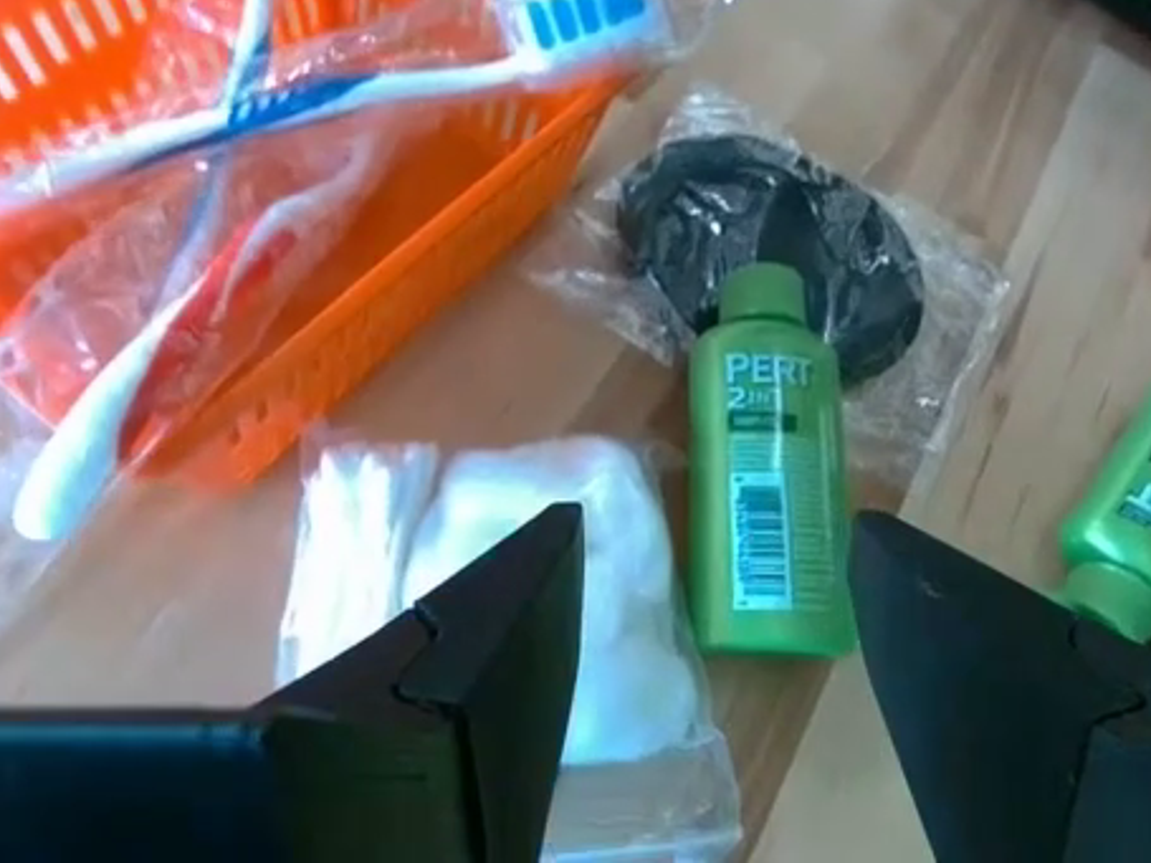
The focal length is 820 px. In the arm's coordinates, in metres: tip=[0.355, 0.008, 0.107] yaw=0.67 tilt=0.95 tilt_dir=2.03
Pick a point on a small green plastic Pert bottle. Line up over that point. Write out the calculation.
Small green plastic Pert bottle: at (770, 454)
Spot straight below the gripper: (590, 694)
Gap right in the image ≈ 0.039 m
Gap up in the image ≈ 0.056 m
Image right, in the arm's axes = (cos(yaw), sin(yaw)) = (cos(0.67), sin(0.67)) = (0.784, 0.621)
Image up, in the arm's axes = (-sin(yaw), cos(yaw)) = (-0.621, 0.784)
Move = gap right * image right + gap up * image up = 0.039 * (0.784, 0.621) + 0.056 * (-0.621, 0.784) = (-0.004, 0.068) m
New position = tip + move = (0.355, 0.008) + (-0.004, 0.068) = (0.351, 0.076) m
Distance to move = sqrt((-0.004)^2 + 0.068^2) = 0.068 m
Lined up before the move (within 0.02 m)? 0.068 >= 0.02, so no
